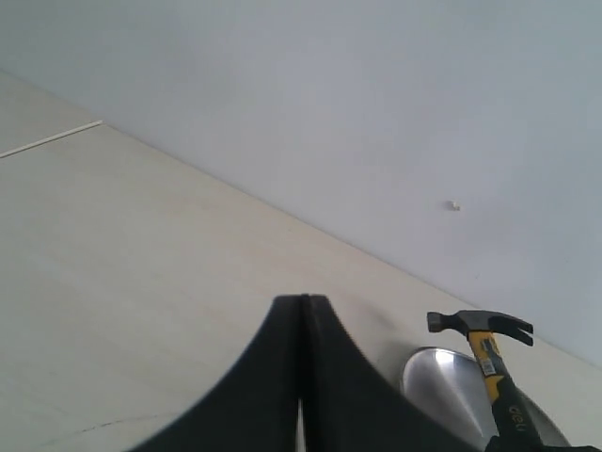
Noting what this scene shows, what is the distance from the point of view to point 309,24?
567 millimetres

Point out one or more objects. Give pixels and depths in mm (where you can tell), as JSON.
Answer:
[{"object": "plate", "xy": [439, 383], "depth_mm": 494}, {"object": "hammer", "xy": [481, 326]}]

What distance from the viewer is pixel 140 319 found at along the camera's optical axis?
0.402m

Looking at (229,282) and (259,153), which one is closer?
(229,282)

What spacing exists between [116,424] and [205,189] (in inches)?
15.27

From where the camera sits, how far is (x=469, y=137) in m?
0.582

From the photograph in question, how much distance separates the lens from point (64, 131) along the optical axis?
63.2 cm

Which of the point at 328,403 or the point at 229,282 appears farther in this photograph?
the point at 229,282

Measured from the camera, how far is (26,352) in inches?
13.02

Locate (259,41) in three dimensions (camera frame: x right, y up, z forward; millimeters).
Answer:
(-51, 207, 591)

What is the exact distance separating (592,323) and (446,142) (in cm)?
33.9

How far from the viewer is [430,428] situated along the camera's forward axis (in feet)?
0.210

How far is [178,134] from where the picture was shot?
0.679 m

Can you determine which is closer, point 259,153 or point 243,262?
point 243,262

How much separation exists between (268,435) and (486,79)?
0.563 m

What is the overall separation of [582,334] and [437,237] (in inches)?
9.92

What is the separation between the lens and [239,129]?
2.141 ft

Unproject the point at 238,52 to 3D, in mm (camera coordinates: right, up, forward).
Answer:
(-79, 198, 603)
